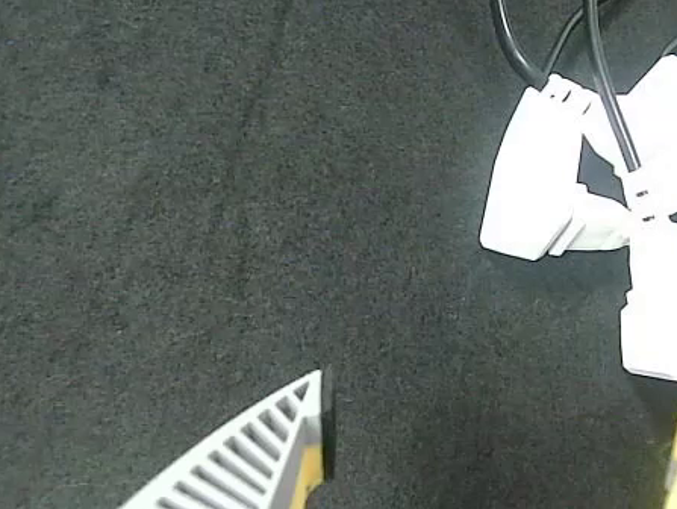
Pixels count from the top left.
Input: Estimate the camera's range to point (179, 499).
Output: ~9.3 cm
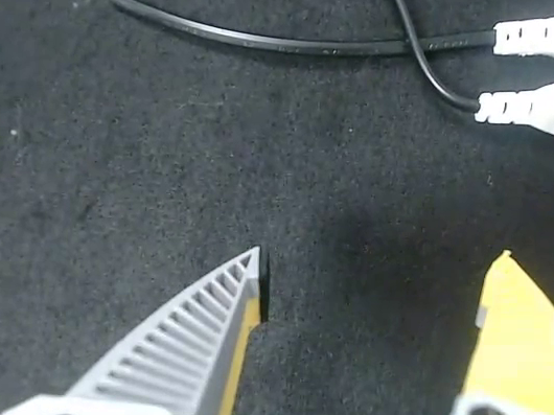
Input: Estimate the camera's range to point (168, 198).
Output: ~16.1 cm
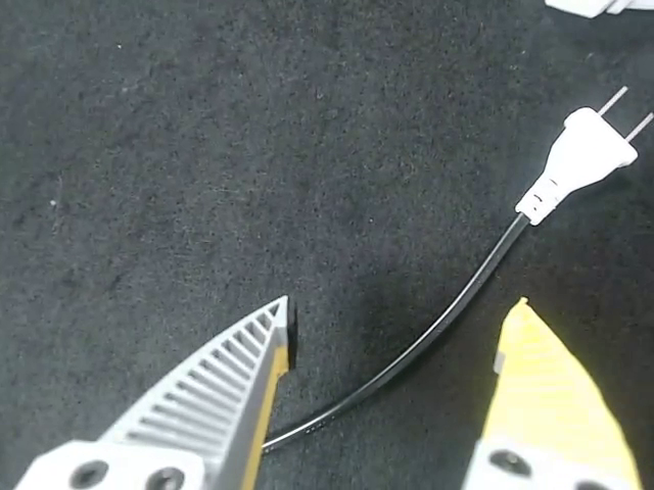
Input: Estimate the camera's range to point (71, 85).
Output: ~17.4 cm
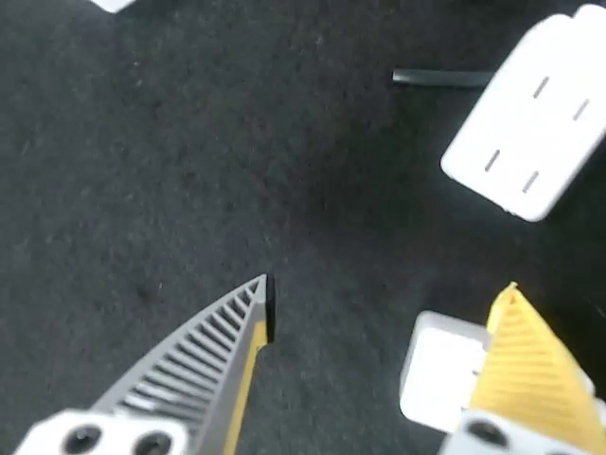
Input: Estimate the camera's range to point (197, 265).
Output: ~16.2 cm
